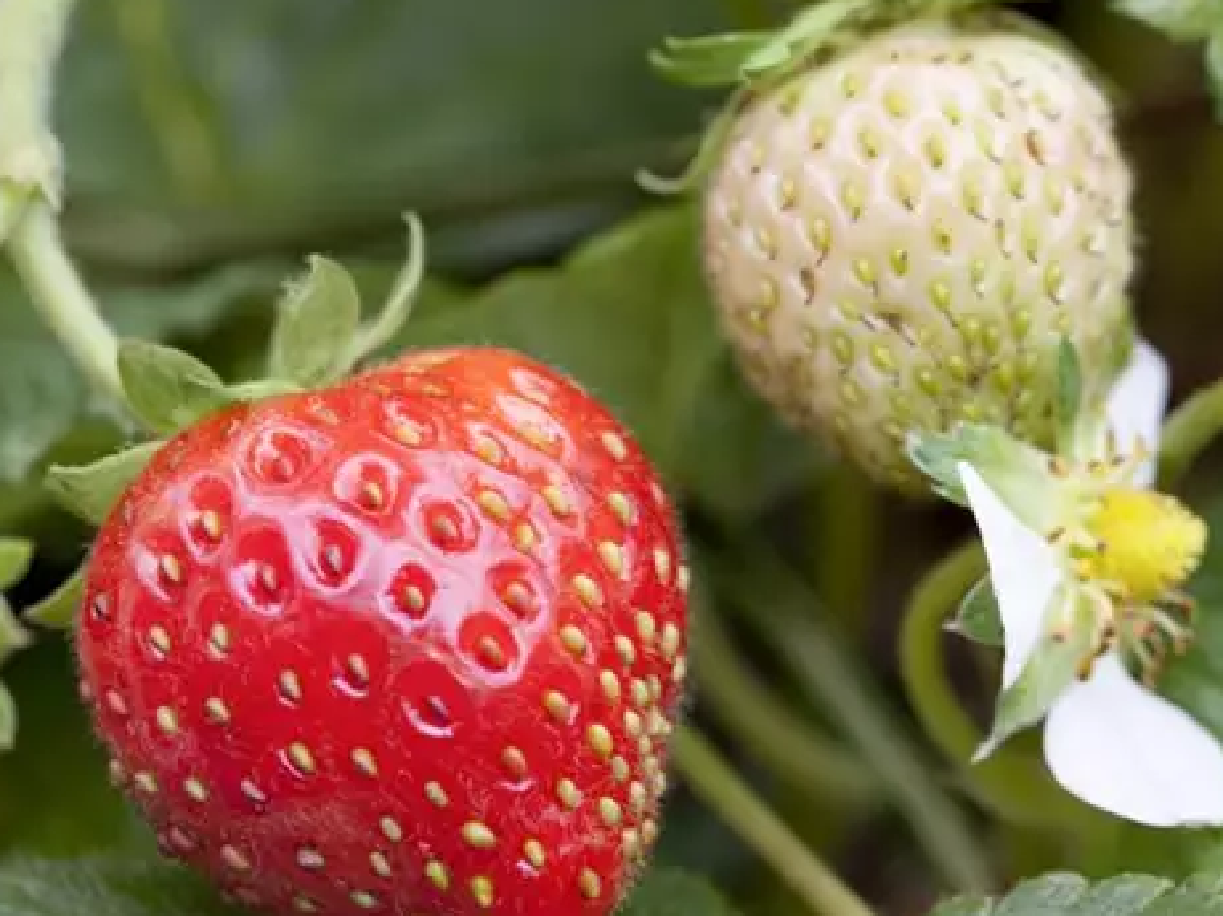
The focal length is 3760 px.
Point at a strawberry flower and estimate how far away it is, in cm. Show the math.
Position in the image: (1091, 604)
Edge pixels: (1070, 370), (1150, 821)
Span in the image = √((1150 - 1070)² + (821 - 370)²) = 458 px
Actual span ≈ 2.3 cm
Distance from the camera = focal length · actual span / span in the image = 3760 · 2.3 / 458 = 18.9 cm
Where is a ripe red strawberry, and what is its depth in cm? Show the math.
Position in the image: (396, 657)
Edge pixels: (147, 471), (651, 842)
Span in the image = √((651 - 147)² + (842 - 471)²) = 626 px
Actual span ≈ 3.0 cm
Distance from the camera = focal length · actual span / span in the image = 3760 · 3.0 / 626 = 18.0 cm
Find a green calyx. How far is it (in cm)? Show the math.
Position in the image: (200, 388)
Edge pixels: (30, 611), (423, 250)
Span in the image = √((423 - 30)² + (611 - 250)²) = 534 px
Actual span ≈ 2.7 cm
Distance from the camera = focal length · actual span / span in the image = 3760 · 2.7 / 534 = 19.0 cm
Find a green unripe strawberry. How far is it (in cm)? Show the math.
Position in the image: (921, 237)
Edge pixels: (773, 402), (1081, 67)
Span in the image = √((1081 - 773)² + (402 - 67)²) = 455 px
Actual span ≈ 2.3 cm
Distance from the camera = focal length · actual span / span in the image = 3760 · 2.3 / 455 = 19.0 cm
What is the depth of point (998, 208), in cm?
18.8
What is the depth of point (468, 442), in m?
0.184
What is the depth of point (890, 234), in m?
0.188
